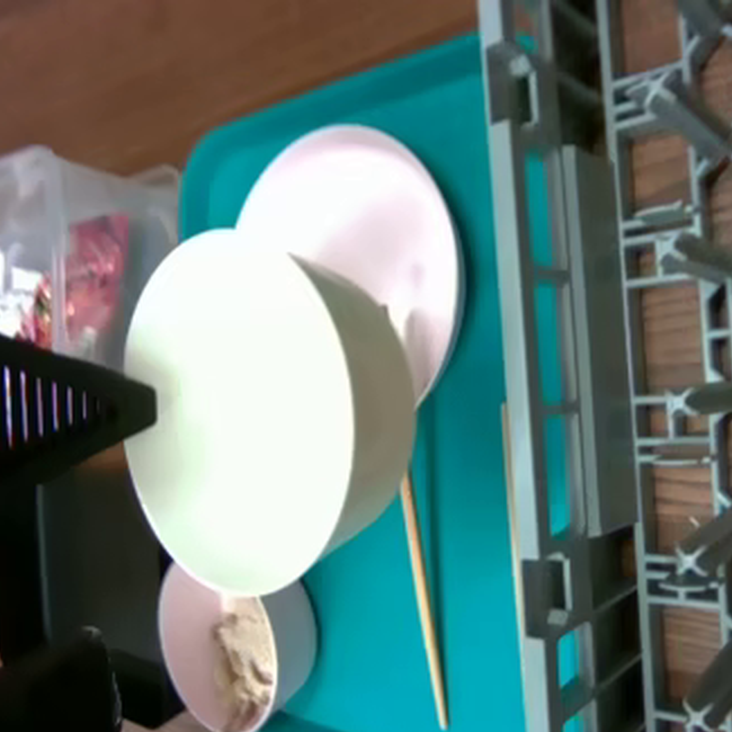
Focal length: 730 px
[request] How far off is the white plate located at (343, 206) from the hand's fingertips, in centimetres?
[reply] about 38.2 centimetres
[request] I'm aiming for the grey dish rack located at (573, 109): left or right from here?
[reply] right
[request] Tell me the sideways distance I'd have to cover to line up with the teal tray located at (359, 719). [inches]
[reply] left: 2.5 inches
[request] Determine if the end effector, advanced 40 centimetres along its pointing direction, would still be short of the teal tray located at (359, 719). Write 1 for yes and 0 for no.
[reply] 0
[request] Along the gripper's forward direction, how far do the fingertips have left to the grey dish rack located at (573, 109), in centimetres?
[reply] about 27.0 centimetres
